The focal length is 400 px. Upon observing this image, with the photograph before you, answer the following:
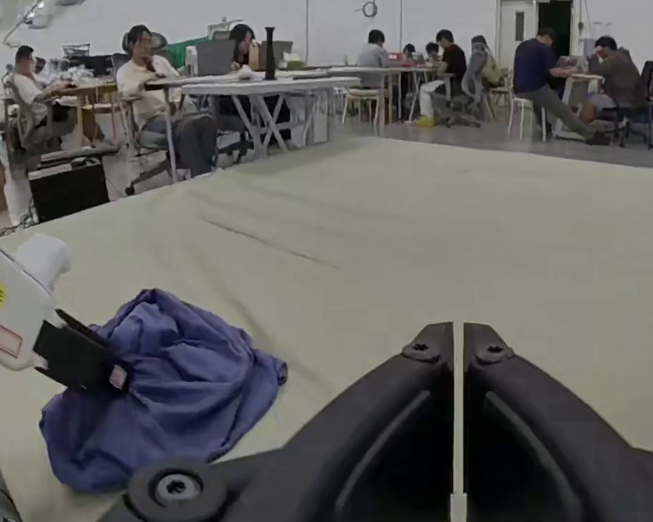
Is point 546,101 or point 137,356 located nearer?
point 137,356

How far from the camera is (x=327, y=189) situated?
0.98m

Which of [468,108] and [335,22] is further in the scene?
[335,22]

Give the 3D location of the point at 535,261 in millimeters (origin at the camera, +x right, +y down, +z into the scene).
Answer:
(321, 11, 570)

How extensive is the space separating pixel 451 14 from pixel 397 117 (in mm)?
2865

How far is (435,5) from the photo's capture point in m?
6.03

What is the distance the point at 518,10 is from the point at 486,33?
0.73 metres

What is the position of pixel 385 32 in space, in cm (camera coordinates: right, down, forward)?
(97.1, -439.9, 686.3)

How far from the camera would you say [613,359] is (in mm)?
353

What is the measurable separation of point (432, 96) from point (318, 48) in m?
4.68

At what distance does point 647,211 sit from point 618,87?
3.49m

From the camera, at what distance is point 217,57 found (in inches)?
86.69

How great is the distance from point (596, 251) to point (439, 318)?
0.32 m

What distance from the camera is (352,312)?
0.52 metres

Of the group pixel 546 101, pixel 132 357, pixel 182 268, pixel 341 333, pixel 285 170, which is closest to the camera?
pixel 132 357

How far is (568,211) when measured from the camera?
721 millimetres

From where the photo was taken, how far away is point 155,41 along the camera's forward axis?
2.53 m

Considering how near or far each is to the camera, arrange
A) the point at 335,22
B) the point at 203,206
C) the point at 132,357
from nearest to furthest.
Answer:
the point at 132,357
the point at 203,206
the point at 335,22

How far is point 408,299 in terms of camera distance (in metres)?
0.53

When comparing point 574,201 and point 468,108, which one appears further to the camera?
point 468,108

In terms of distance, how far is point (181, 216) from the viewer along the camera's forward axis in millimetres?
862

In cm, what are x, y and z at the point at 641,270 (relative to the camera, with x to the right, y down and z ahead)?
(46.8, 4.2, 48.3)

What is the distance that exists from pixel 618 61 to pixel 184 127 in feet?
12.91
